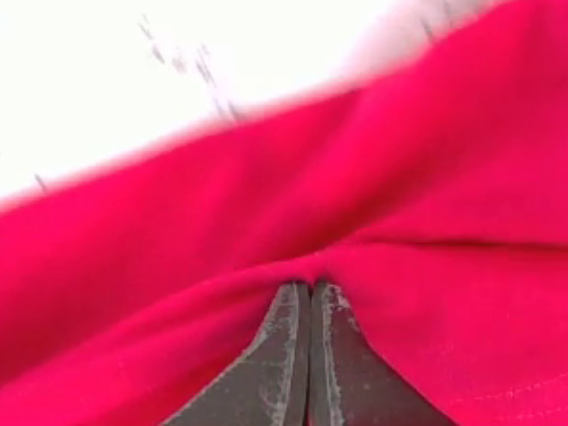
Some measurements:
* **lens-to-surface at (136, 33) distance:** 0.184 m.
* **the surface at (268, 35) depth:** 0.186 m.
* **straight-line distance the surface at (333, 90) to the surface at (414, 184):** 0.034 m.
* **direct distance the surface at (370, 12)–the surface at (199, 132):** 0.052 m.
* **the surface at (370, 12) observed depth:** 0.187 m.
